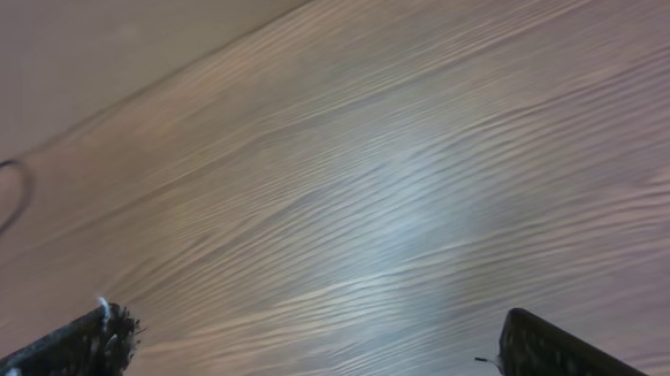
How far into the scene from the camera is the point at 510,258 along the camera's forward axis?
41.9cm

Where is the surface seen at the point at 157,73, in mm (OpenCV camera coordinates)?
(-267, -173, 548)

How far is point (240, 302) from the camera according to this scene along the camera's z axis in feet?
1.604

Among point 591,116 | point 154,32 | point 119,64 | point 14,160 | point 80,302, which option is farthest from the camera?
point 14,160

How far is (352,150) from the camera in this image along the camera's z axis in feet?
1.567

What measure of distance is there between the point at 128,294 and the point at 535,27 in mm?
645

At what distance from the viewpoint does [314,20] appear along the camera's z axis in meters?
0.512

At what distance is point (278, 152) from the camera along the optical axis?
1.647ft

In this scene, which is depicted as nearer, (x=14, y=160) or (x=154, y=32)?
(x=154, y=32)

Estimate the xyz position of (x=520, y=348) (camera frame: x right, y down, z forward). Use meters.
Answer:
(0.043, 0.037, 0.087)

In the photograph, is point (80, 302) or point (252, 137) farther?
point (80, 302)

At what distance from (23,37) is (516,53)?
0.573 meters

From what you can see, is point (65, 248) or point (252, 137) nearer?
point (252, 137)

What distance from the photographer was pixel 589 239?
40.3 cm

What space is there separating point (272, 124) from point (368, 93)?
137mm

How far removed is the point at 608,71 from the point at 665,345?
28.7 cm

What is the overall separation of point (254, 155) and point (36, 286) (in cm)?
42.7

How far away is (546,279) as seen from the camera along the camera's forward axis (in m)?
0.408

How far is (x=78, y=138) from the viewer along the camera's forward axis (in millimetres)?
590

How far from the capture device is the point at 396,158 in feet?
1.519

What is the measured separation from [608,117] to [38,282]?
32.31 inches

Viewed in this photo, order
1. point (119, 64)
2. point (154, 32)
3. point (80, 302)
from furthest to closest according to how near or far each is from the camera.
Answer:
1. point (80, 302)
2. point (119, 64)
3. point (154, 32)

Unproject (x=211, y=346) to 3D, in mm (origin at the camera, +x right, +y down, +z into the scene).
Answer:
(-166, 213, 491)
